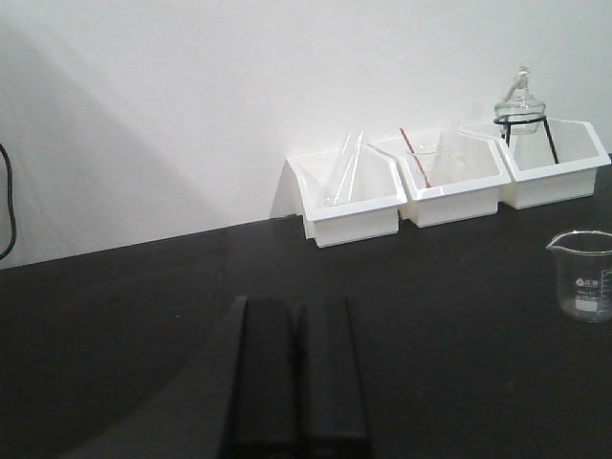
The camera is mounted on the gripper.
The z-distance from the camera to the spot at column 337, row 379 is 0.086 metres.
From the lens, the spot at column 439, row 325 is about 0.482 metres away.
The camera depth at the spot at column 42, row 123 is 0.838 metres.
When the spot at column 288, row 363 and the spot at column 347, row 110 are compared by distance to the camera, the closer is the spot at column 288, row 363.
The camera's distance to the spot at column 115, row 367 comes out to 0.507 metres.
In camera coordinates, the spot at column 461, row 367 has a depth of 0.415 metres.
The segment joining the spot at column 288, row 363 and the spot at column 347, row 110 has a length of 0.839 metres.
